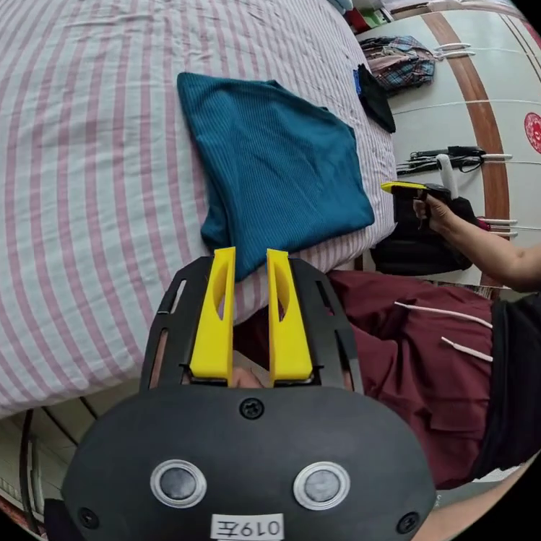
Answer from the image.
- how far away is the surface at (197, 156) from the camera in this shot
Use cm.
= 25.9
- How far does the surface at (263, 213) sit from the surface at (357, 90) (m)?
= 0.897
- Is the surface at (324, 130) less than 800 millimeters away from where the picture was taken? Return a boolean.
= True
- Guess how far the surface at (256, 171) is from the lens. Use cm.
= 32.1
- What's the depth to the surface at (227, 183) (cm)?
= 25.1
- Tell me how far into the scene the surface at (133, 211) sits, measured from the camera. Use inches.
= 8.4
